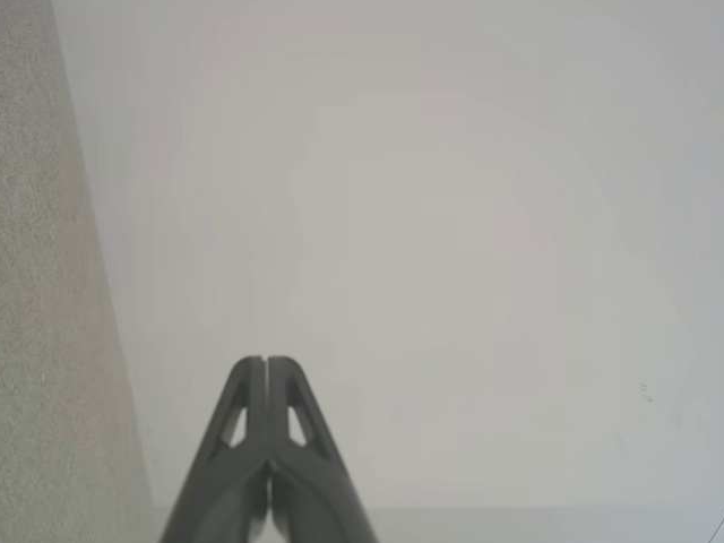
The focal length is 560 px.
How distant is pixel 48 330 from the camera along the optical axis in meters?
0.274

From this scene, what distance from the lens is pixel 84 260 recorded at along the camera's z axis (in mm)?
343

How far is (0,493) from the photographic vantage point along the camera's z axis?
0.721ft

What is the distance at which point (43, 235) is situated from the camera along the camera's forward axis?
273mm

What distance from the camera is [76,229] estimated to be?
1.085ft

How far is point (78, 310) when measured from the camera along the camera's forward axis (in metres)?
0.325

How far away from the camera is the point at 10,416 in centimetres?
23.0

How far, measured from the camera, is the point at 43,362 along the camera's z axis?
267 mm

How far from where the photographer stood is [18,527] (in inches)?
9.29
